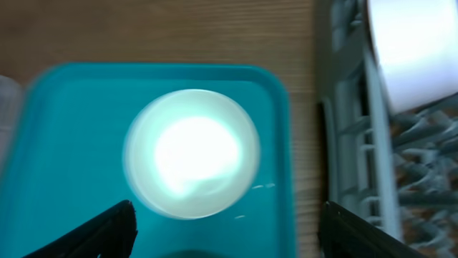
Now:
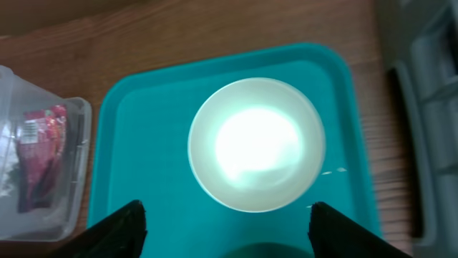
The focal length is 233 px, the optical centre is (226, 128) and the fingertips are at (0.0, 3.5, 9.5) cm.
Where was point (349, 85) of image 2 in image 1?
[286, 110]
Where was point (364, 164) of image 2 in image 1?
[289, 182]
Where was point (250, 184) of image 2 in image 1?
[186, 191]
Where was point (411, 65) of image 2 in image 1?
[334, 102]
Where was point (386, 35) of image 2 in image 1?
[319, 73]
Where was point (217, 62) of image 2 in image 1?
[168, 68]
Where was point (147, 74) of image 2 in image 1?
[91, 66]
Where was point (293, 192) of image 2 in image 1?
[226, 201]
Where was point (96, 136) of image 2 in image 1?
[20, 123]
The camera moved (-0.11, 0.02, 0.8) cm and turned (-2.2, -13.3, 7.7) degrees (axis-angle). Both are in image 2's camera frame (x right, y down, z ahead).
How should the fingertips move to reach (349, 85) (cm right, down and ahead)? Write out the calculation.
Same point in image 1: (286, 110)
Lens distortion: small
Corrected for the turn = (286, 110) rotated by (2.2, 13.3, -7.7) degrees = (345, 86)
Shift in x = 345 - 349 = -4 px, too small to triangulate
Depth ~ 23.0 cm
Right of the camera = (x - centre x) * depth / focal length = (349 - 226) * 23.0 / 233 = 12.1 cm
Down from the camera = (y - centre y) * depth / focal length = (85 - 128) * 23.0 / 233 = -4.2 cm
Offset = (right, down, depth) - fingertips = (12.1, -4.2, 23.0) - (0.0, 3.5, 9.5) = (12.1, -7.7, 13.5) cm
Between the fingers? no
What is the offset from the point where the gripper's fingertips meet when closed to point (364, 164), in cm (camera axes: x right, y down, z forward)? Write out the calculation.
Same point in image 1: (289, 182)
Lens distortion: small
Corrected for the turn = (289, 182) rotated by (2.2, 13.3, -7.7) degrees = (358, 164)
Shift in x = 358 - 364 = -6 px, too small to triangulate
Depth ~ 20.6 cm
Right of the camera = (x - centre x) * depth / focal length = (364 - 226) * 20.6 / 233 = 12.2 cm
Down from the camera = (y - centre y) * depth / focal length = (164 - 128) * 20.6 / 233 = 3.2 cm
Offset = (right, down, depth) - fingertips = (12.2, 3.2, 20.6) - (0.0, 3.5, 9.5) = (12.2, -0.3, 11.1) cm
Between the fingers? no
